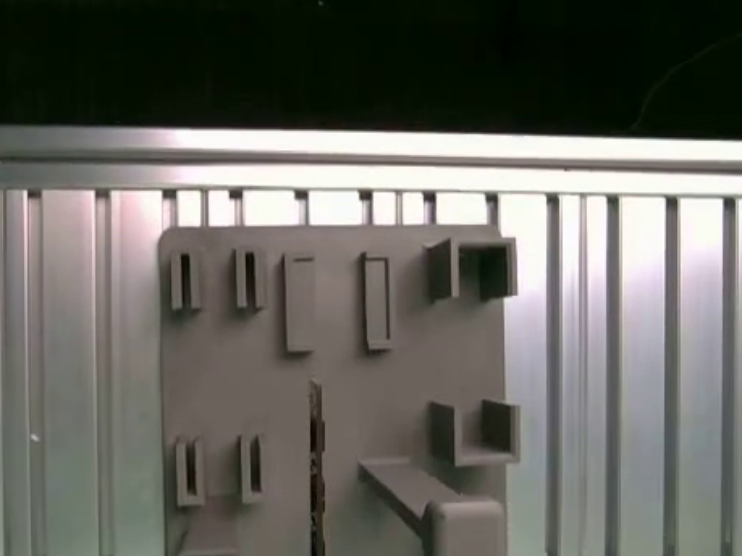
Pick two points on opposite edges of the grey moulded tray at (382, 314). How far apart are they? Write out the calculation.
Actual size: about 20.2 cm
Opposite edges: (163, 415), (515, 408)
Size in the image = sqrt((515 - 163)^2 + (415 - 408)^2) = 352 px
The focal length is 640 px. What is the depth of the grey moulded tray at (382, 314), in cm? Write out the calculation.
Depth = focal length * actual size / size in the image = 640 * 20.2 / 352 = 36.7 cm
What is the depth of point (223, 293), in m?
0.38
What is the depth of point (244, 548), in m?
0.38
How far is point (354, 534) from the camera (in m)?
0.39
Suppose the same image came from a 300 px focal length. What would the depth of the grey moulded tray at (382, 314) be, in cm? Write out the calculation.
Depth = focal length * actual size / size in the image = 300 * 20.2 / 352 = 17.2 cm
